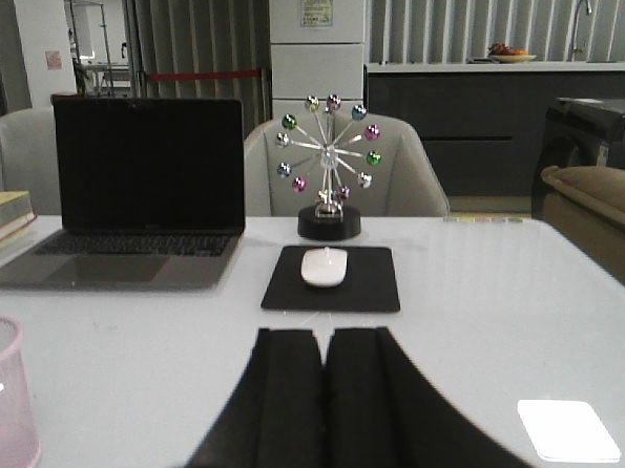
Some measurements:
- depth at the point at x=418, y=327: 0.557 meters.
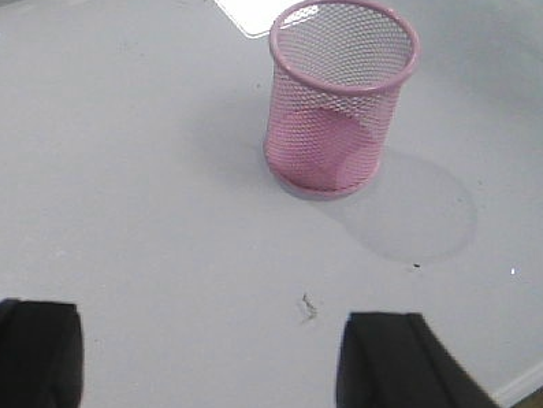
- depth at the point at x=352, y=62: 0.451 meters.
